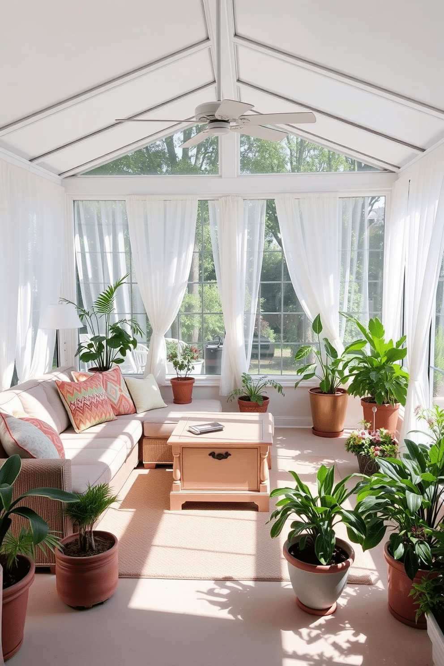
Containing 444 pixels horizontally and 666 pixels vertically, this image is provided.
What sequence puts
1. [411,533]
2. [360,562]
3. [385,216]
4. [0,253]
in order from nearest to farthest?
[411,533] → [360,562] → [0,253] → [385,216]

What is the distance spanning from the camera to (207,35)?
12.8 ft

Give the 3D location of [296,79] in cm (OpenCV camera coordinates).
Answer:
(59, -203, 433)

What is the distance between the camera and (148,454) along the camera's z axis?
16.0 feet

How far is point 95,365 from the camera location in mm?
6191

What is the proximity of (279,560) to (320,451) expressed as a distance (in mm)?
2128

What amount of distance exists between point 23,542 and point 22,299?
280 cm

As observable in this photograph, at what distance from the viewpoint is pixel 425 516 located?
109 inches

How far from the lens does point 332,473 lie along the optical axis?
2832 millimetres

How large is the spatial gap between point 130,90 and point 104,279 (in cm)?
224

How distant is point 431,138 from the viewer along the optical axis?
4.43 metres

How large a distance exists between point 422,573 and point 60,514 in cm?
187

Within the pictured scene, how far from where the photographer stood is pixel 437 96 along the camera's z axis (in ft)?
12.0

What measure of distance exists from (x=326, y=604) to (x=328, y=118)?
4.01 metres

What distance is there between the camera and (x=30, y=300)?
16.1 feet

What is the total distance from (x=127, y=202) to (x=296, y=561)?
4404 mm

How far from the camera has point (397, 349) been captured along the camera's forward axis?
518 cm

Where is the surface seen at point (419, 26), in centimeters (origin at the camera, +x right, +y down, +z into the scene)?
(110, -170, 299)

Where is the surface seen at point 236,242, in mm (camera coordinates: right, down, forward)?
(161, -1001, 5965)

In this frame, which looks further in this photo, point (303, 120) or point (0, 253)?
point (0, 253)

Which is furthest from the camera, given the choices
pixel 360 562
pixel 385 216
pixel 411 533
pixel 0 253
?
pixel 385 216

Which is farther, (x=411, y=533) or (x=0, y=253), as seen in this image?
(x=0, y=253)

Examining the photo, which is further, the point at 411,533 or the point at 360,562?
the point at 360,562
